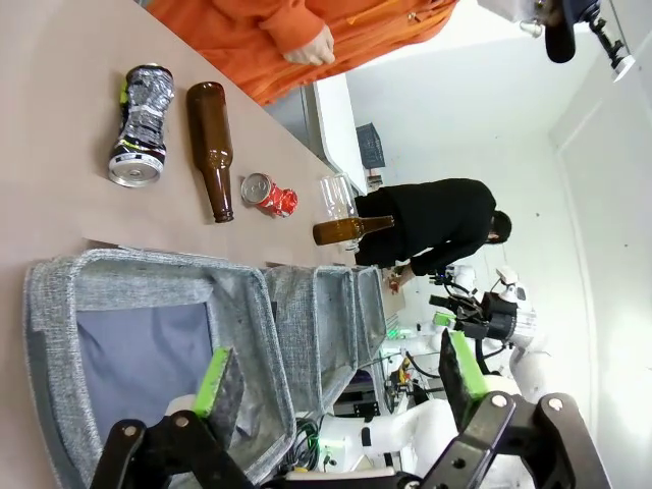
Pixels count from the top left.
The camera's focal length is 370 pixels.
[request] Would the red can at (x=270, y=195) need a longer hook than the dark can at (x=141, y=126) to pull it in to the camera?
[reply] yes
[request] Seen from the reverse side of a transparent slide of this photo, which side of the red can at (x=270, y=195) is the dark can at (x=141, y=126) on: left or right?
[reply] right
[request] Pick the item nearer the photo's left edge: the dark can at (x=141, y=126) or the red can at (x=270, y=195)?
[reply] the dark can
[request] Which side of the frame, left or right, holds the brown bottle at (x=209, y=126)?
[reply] left
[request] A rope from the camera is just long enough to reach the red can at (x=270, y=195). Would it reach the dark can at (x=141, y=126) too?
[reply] yes
